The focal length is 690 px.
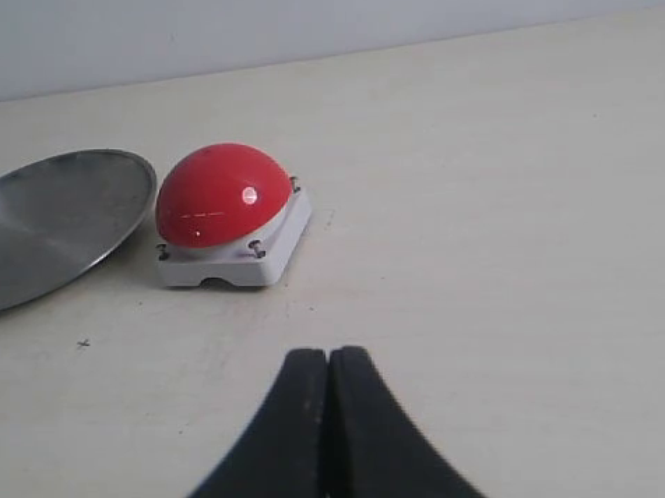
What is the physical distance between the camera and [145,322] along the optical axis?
1.469 ft

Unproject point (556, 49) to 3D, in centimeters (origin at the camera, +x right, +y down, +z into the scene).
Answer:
(19.9, -17.8, 60.9)

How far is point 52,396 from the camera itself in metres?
0.41

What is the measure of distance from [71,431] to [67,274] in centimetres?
15.6

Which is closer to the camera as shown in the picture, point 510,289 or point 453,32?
point 510,289

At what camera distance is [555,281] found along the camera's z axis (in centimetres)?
39.3

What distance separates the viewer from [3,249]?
55.7cm

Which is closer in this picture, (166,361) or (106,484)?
(106,484)

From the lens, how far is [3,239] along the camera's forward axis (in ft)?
1.87

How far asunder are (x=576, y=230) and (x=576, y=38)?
275 mm

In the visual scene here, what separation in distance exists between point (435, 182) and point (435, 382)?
18.2cm

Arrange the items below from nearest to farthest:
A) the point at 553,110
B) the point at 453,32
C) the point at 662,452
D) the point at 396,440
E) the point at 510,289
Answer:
the point at 396,440, the point at 662,452, the point at 510,289, the point at 553,110, the point at 453,32

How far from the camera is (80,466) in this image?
0.37 m

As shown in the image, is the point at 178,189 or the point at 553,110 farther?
the point at 553,110

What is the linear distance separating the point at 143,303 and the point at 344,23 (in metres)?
0.38

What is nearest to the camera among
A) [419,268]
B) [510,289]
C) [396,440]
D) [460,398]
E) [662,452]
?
[396,440]

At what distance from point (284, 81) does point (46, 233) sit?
0.904 feet

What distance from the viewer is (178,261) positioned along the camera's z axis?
1.474 ft

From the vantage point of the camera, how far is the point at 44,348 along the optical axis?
0.45m

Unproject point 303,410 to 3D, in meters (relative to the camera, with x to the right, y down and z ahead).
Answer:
(-0.004, 0.022, 0.094)

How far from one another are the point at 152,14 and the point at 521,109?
411mm

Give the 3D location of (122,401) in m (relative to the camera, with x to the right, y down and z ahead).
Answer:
(-0.120, 0.087, 0.399)

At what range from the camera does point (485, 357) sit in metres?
0.36
